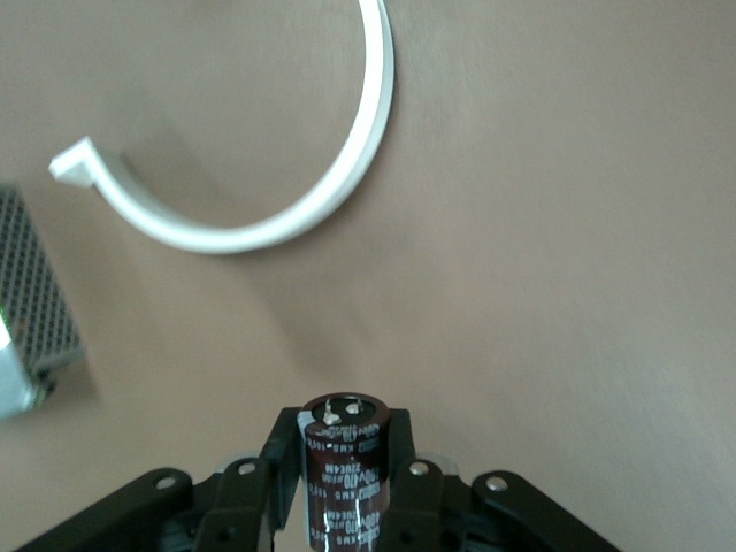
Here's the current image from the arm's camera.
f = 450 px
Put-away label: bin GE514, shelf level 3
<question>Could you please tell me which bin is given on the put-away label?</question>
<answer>The bin on the label is GE514.</answer>
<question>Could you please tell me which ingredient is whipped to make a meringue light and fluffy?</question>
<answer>Egg whites</answer>
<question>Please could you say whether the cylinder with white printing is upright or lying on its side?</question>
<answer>Upright</answer>
<question>Estimate the extra distance from the camera to the curved white bracket seen at x=289, y=217 compared with the dark cylindrical capacitor seen at x=343, y=466. I need it in inches.</question>
<answer>2.5</answer>
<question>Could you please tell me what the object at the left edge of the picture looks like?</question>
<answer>It is a grey metal object with a perforated, mesh-like side.</answer>
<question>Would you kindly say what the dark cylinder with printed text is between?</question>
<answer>The dark cylinder is between the two black fingers of the gripper.</answer>
